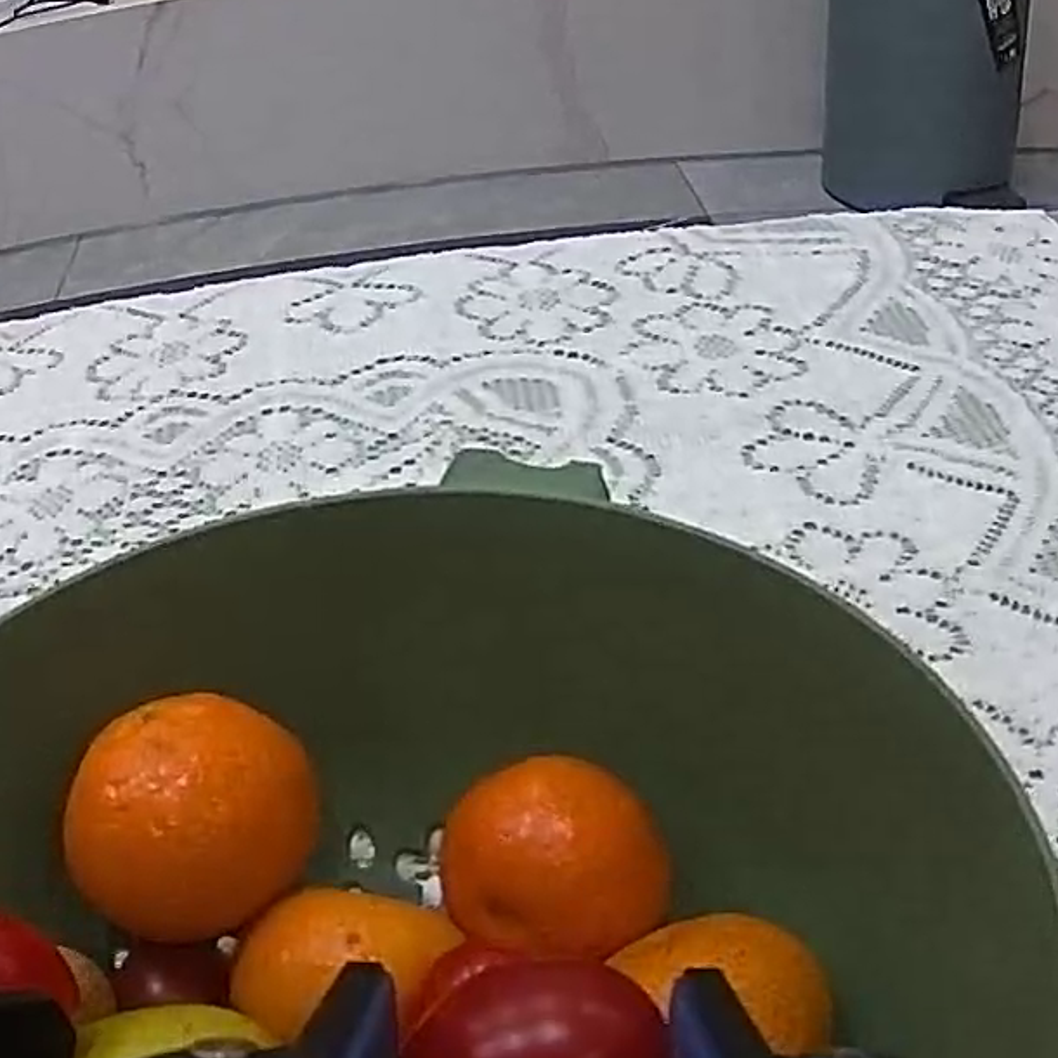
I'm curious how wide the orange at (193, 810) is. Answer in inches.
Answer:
approximately 1.9 in
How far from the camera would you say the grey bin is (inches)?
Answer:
approximately 54.2 in
